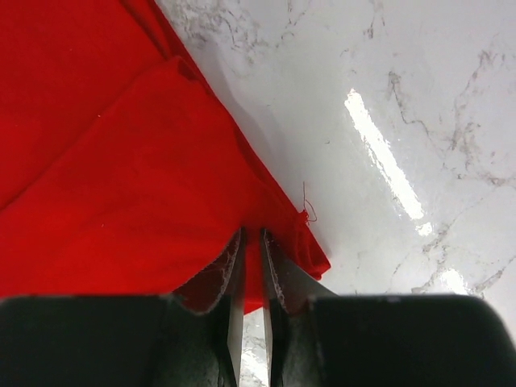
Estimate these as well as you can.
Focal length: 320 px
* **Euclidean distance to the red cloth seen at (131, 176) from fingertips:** 2.5 in.
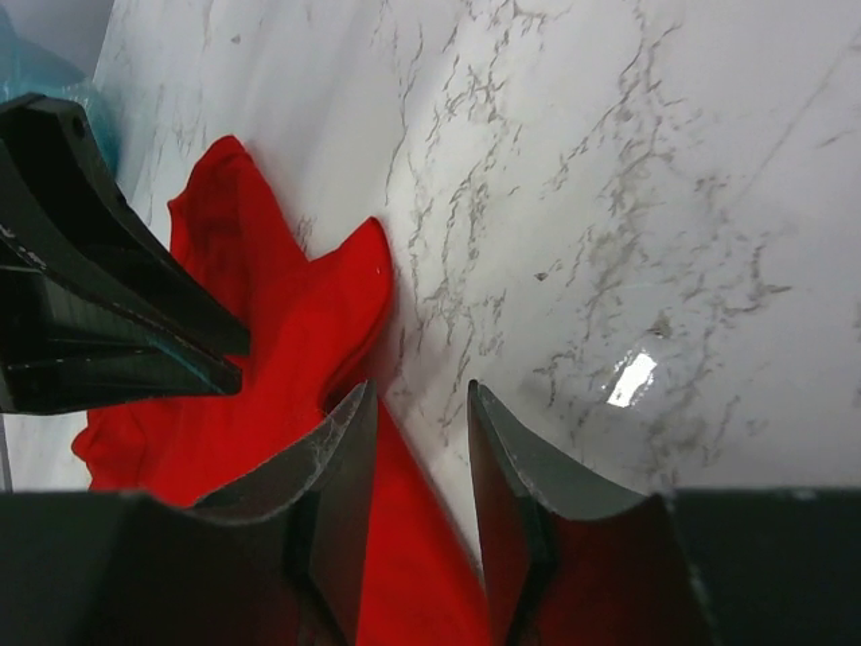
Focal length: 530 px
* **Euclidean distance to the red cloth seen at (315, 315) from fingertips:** 3.1 in.
